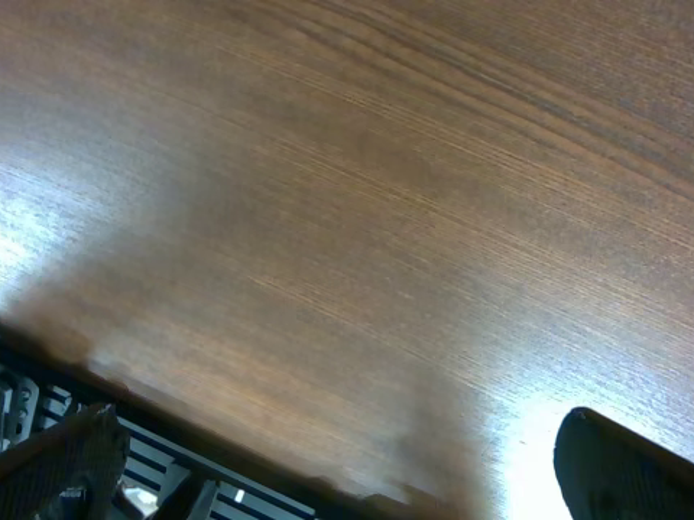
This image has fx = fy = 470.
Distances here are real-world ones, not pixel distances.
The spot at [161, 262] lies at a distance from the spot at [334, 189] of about 152 millimeters.
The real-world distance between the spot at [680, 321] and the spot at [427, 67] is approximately 240 millimeters.
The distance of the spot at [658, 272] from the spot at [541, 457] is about 158 millimeters.
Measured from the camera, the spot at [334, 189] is 335 millimeters away.
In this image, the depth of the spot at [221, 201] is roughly 351 millimeters.
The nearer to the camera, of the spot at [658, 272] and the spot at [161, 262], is the spot at [658, 272].
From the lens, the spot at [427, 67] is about 308 millimeters away.
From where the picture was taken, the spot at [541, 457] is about 354 millimeters away.
